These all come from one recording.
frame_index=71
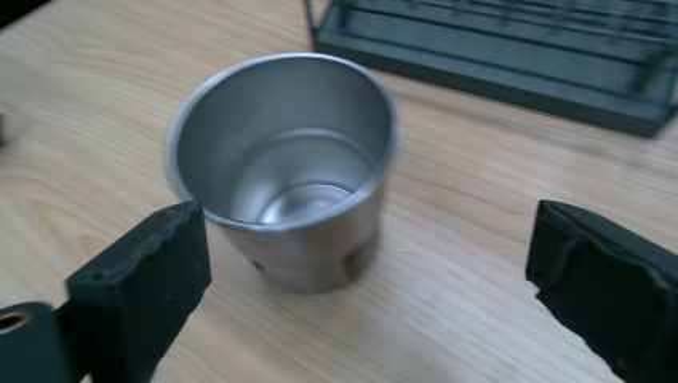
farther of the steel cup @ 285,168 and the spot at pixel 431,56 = The spot at pixel 431,56
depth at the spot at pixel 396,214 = 19.0 cm
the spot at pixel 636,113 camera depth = 19.5 cm
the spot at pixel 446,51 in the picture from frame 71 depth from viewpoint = 23.2 cm
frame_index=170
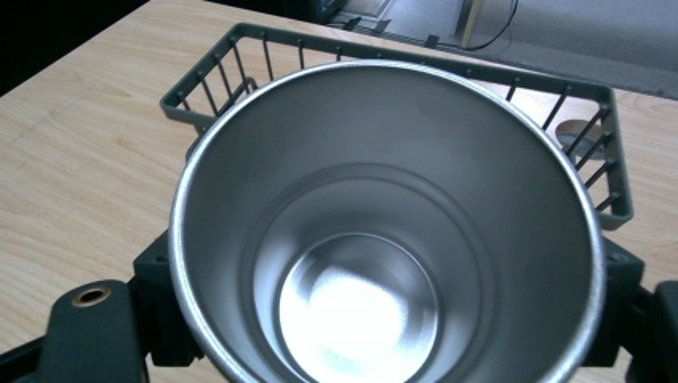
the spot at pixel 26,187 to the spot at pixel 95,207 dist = 7.1 cm
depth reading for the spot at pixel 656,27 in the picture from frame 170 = 159.0 cm
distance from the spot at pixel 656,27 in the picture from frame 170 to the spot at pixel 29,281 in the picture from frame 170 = 229.9 cm
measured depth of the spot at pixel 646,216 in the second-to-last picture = 17.6 cm
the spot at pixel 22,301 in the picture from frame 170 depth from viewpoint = 23.4 cm
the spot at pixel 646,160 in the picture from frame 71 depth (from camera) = 19.4 cm
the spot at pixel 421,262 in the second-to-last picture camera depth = 17.4 cm
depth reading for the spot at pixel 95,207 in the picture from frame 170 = 27.8 cm
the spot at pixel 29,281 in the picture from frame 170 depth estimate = 24.2 cm
